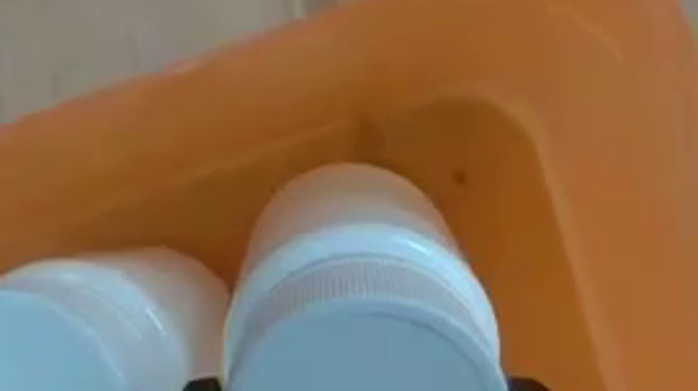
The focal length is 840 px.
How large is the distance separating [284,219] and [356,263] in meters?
0.03

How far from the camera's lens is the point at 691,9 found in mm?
171

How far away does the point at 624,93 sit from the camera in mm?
171

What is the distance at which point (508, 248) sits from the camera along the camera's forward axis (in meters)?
0.17

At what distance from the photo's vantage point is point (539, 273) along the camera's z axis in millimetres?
171

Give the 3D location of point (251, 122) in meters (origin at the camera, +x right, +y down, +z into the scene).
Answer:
(-0.020, -0.015, 0.174)

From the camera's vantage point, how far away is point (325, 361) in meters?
0.10

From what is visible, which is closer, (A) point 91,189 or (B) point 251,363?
(B) point 251,363

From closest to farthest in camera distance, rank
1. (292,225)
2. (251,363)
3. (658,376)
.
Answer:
(251,363)
(292,225)
(658,376)

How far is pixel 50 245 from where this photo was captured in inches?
6.94

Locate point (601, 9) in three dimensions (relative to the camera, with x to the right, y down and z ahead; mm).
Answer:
(49, -36, 172)

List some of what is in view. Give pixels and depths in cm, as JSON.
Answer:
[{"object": "bottle", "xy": [359, 371], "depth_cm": 9.9}]

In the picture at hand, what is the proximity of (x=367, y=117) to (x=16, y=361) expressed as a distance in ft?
0.30

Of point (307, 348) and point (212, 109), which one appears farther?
point (212, 109)

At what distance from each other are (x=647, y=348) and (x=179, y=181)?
102 millimetres

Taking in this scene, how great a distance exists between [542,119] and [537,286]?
0.03 meters

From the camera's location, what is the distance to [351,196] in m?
0.14

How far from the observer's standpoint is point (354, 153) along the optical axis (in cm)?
17.3
